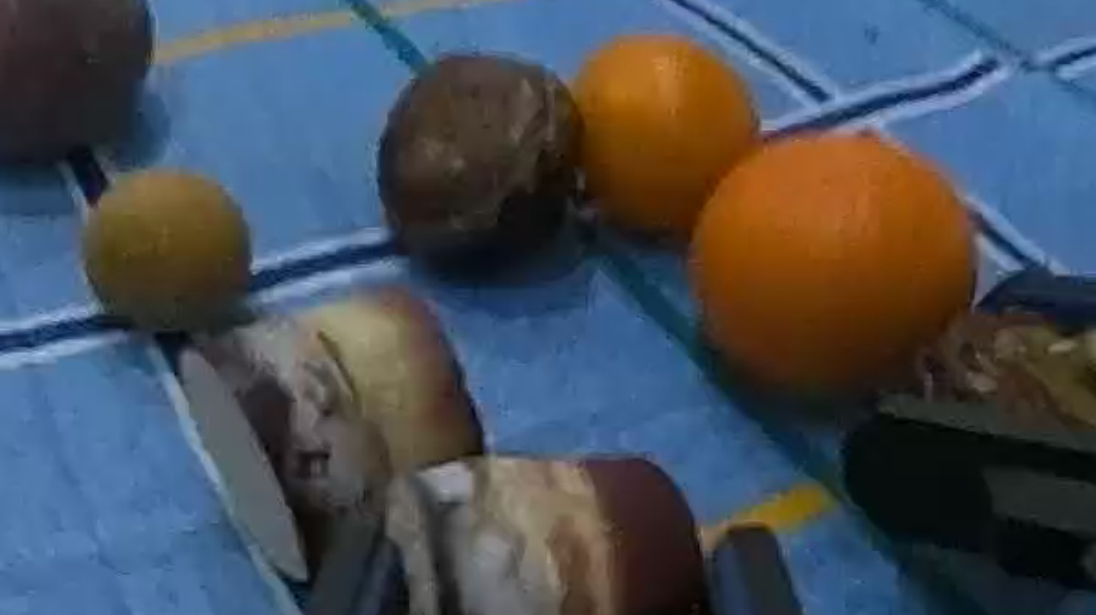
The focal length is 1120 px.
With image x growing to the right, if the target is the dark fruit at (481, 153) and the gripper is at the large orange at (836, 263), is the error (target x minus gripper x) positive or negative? negative
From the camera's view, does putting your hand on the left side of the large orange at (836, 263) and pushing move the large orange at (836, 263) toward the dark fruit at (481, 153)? no
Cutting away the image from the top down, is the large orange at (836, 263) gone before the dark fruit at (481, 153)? no
